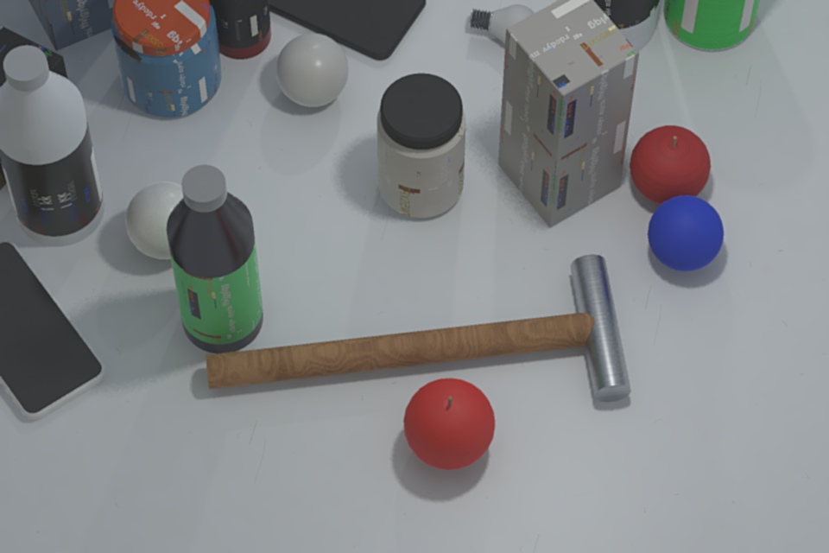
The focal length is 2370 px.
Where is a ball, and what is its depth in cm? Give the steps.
Pixel: (312, 70)
Edge pixels: (276, 70), (348, 70)
Size in pixels = 348 − 276 = 72 px
Real size ≈ 5.5 cm
Depth = focal length × real size ÷ size in pixels = 2370 × 5.5 ÷ 72 = 181.0 cm
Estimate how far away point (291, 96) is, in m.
1.835
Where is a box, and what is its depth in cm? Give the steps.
Pixel: (566, 107)
Edge pixels: (501, 109), (629, 117)
Size in pixels = √((629 − 501)² + (117 − 109)²) = 128 px
Real size ≈ 9.6 cm
Depth = focal length × real size ÷ size in pixels = 2370 × 9.6 ÷ 128 = 177.8 cm
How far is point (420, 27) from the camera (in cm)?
190.1
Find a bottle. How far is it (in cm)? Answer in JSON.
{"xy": [47, 152], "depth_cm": 168.8}
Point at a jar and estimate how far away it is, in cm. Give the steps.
Pixel: (420, 145)
Edge pixels: (377, 145), (465, 145)
Size in pixels = 465 − 377 = 88 px
Real size ≈ 6.4 cm
Depth = focal length × real size ÷ size in pixels = 2370 × 6.4 ÷ 88 = 172.4 cm
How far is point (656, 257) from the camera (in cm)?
176.9
